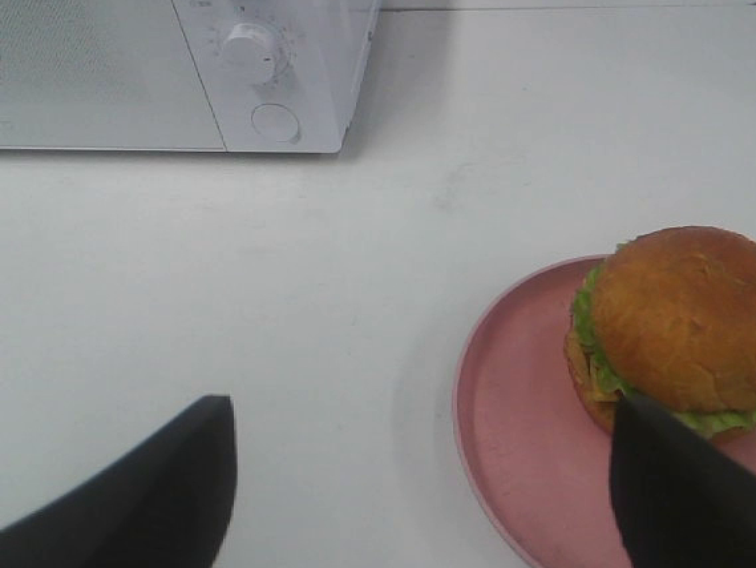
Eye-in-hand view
left/right distance from the fingertips to the burger located at (x=694, y=322)
right: 0.125 m

How far am I from the pink plate located at (x=532, y=440), measured at the fingertips?
0.266 m

Along the line the hand is pointing, how far ahead of the fingertips does the burger located at (x=694, y=322) lie?
0.169 m

